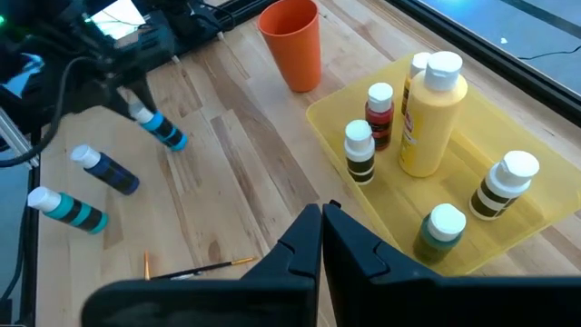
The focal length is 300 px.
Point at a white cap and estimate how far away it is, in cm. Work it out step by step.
Position in the image: (445, 62)
Endpoints: (438, 90), (447, 52)
Span in pixels = √((447 − 438)² + (90 − 52)²) = 39 px
Actual span ≈ 3.2 cm
Distance = focal length × actual span / span in pixels = 300 × 3.2 / 39 = 24.6 cm
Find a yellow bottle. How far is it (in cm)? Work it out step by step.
Position in the image: (438, 89)
Endpoints: (408, 106), (454, 121)
Span in pixels = √((454 − 408)² + (121 − 106)²) = 48 px
Actual span ≈ 4.4 cm
Distance = focal length × actual span / span in pixels = 300 × 4.4 / 48 = 27.5 cm
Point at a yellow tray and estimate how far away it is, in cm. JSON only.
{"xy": [398, 199], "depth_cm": 36.4}
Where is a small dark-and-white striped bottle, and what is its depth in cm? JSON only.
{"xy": [505, 184], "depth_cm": 26.7}
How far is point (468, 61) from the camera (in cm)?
45.3
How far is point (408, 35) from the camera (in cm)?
51.1
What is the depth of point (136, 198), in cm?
45.1
